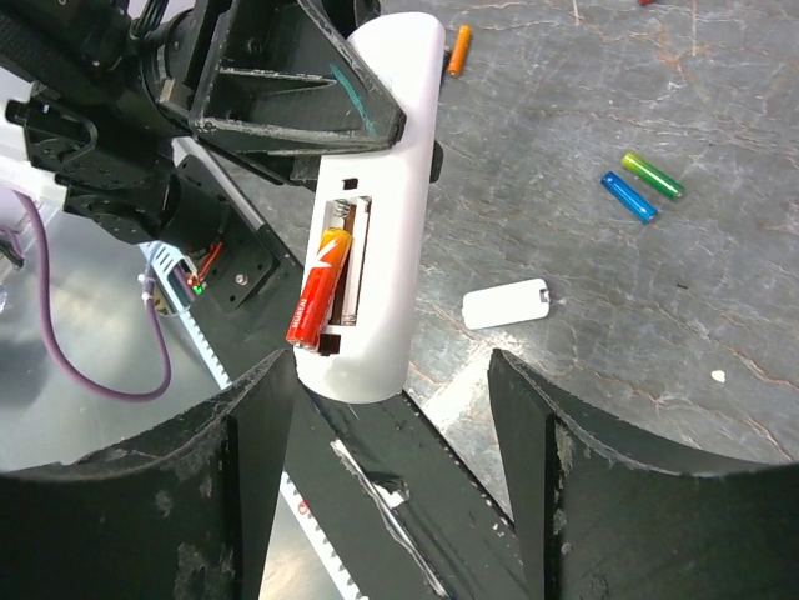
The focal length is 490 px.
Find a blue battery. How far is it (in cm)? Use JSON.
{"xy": [614, 184], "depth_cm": 32.1}
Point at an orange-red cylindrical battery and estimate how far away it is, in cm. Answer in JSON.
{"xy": [317, 294], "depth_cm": 16.2}
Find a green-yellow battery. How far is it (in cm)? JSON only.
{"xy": [633, 163], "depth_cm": 31.8}
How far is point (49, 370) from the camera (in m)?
0.565
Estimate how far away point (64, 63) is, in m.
0.224
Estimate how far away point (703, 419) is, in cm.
27.6
